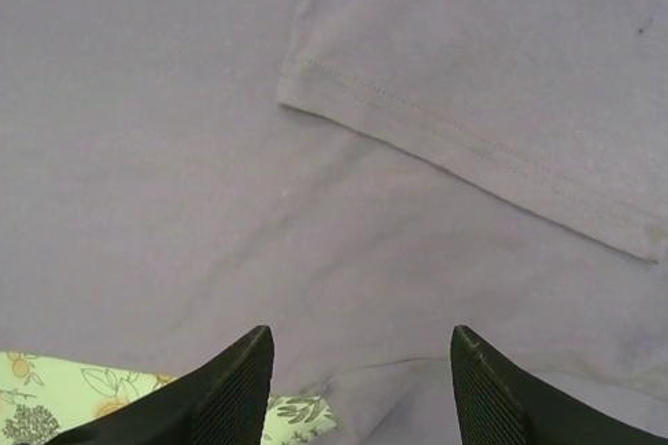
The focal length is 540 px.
Prompt: How far away is the folded-in sleeve from the hand's fingertips?
Response: 14.2 cm

